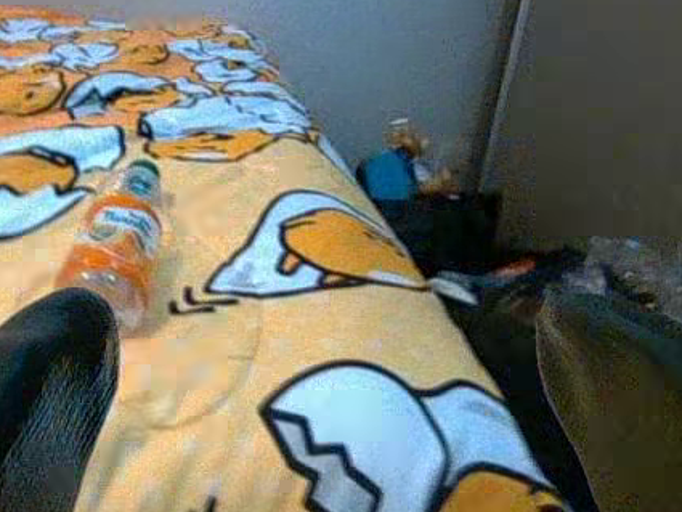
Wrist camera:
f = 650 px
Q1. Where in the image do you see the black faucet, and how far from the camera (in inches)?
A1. I can't find the black faucet in this picture.

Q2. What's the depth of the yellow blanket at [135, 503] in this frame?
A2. 11.8 inches.

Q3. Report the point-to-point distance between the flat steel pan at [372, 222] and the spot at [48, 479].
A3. I can't answer that: there isn't a flat steel pan in the photo.

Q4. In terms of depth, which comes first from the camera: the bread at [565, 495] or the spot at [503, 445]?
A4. I can't find the bread in this picture.

